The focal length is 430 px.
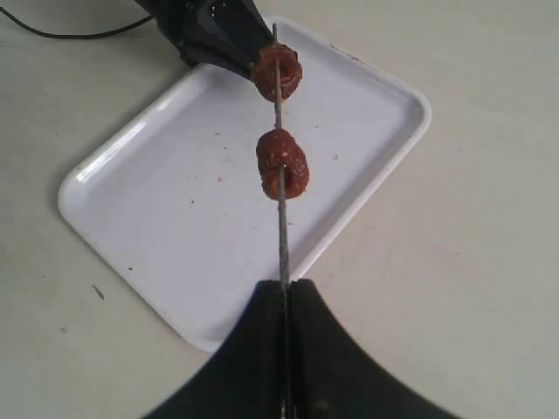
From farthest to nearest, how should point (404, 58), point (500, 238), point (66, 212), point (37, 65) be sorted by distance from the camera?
point (37, 65)
point (404, 58)
point (66, 212)
point (500, 238)

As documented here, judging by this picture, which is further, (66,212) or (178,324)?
(66,212)

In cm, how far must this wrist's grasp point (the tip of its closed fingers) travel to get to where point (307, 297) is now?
1.9

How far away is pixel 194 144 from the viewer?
35.4 cm

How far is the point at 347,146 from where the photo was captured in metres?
0.341

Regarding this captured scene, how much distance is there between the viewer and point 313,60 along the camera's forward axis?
0.384 m

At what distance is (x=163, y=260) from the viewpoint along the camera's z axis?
311 mm

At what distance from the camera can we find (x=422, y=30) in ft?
1.288

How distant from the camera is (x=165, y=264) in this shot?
0.309 metres

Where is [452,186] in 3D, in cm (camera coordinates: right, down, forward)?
(12.9, -0.4, 32.1)

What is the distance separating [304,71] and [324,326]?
1.048 feet

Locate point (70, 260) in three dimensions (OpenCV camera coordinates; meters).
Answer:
(-0.152, 0.050, 0.319)

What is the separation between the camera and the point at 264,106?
36.6 centimetres

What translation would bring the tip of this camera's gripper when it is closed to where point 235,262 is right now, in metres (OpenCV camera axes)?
(-0.032, 0.016, 0.186)

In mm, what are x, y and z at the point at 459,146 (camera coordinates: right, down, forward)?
(141, -36, 335)

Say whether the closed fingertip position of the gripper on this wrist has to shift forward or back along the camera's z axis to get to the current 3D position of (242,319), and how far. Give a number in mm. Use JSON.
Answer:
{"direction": "back", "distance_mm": 26}

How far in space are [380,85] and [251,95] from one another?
11.0 centimetres

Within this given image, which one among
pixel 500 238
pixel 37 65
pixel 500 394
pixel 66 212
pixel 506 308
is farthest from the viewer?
pixel 37 65

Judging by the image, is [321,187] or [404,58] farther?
[404,58]

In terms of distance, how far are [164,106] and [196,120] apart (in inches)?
1.22

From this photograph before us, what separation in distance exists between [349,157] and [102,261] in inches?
7.91

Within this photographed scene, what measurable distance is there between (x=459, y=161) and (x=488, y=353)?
0.137m

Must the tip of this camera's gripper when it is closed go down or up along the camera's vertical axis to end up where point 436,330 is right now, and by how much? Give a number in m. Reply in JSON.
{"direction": "down", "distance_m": 0.054}

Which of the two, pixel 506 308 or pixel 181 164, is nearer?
pixel 506 308

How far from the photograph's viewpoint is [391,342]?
0.275m

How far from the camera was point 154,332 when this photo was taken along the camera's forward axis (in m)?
0.290

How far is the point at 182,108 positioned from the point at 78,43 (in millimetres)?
140
